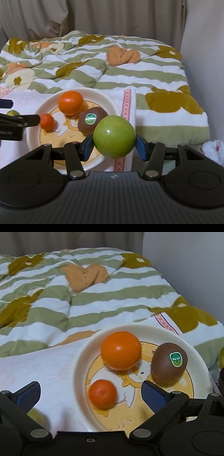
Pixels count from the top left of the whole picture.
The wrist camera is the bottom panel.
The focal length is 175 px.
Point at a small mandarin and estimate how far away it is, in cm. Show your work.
Location: (103, 394)
Edge pixels: (92, 403), (114, 385)
Span in pixels = sqrt((114 - 92)^2 + (403 - 385)^2) = 28 px
Actual span ≈ 3.5 cm
Depth = focal length * actual span / span in pixels = 175 * 3.5 / 28 = 21.9 cm
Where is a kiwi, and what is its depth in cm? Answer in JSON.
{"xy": [168, 362], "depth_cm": 21.4}
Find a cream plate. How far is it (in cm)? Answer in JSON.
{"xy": [200, 365], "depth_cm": 22.5}
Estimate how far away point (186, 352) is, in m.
0.246
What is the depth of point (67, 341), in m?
0.519
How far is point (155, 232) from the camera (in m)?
0.905
